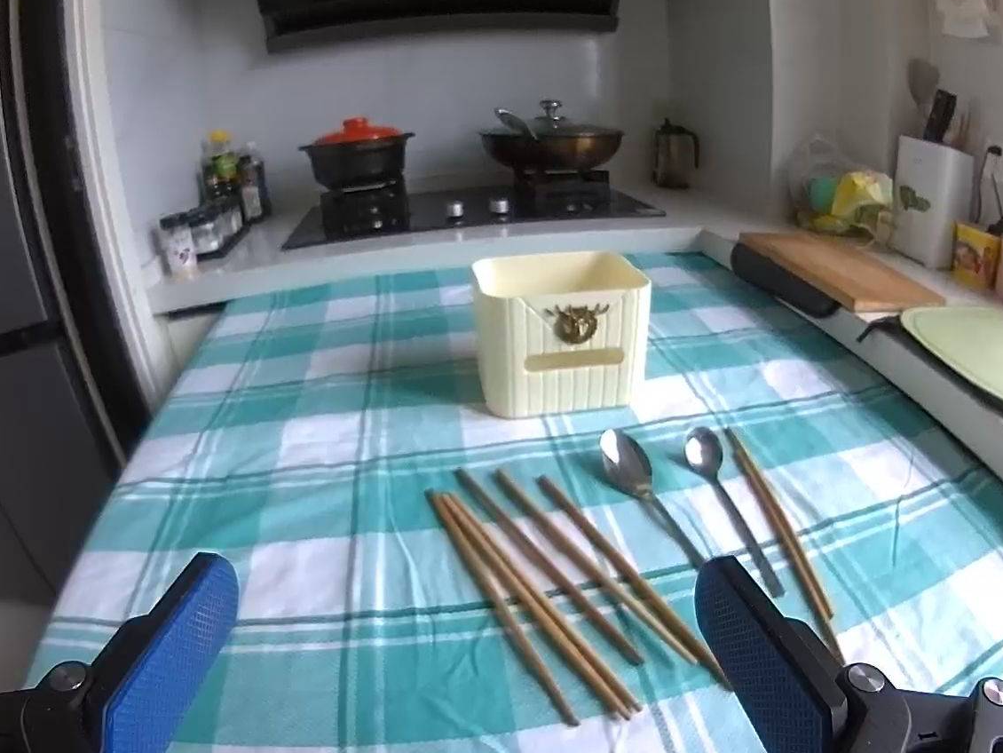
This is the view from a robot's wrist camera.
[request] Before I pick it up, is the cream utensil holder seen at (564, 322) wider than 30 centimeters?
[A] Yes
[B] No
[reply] B
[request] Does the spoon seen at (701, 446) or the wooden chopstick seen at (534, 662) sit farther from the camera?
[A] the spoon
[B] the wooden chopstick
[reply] A
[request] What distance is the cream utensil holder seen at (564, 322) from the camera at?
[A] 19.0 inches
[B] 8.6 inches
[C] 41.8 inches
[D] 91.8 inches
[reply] A
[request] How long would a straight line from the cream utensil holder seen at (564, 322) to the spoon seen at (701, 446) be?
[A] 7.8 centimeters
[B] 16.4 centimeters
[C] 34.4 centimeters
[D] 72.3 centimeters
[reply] B
